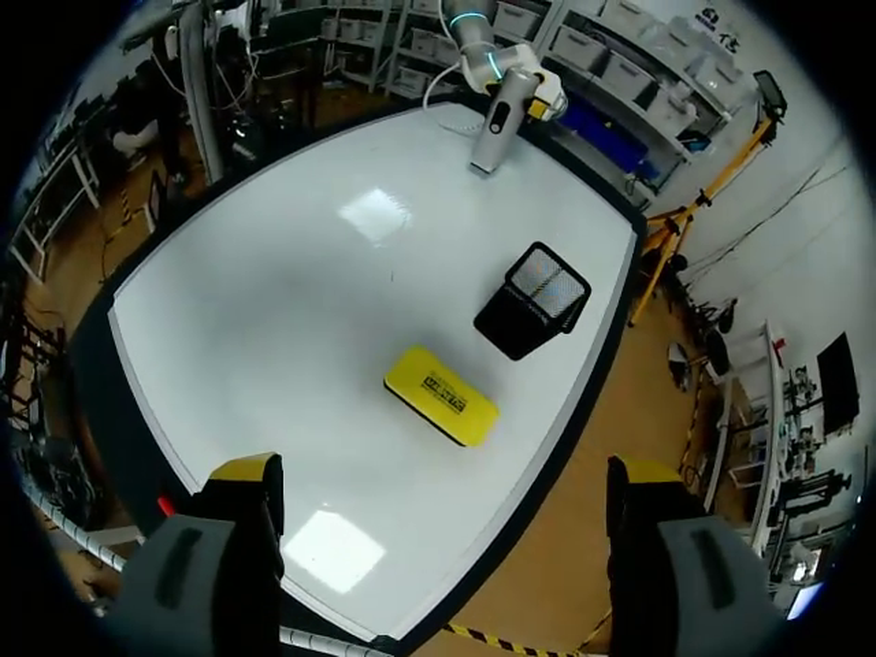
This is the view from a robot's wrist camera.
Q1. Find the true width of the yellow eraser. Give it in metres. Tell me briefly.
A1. About 0.051 metres, judging by the image.

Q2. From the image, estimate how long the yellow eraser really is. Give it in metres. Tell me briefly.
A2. 0.109 metres, roughly.

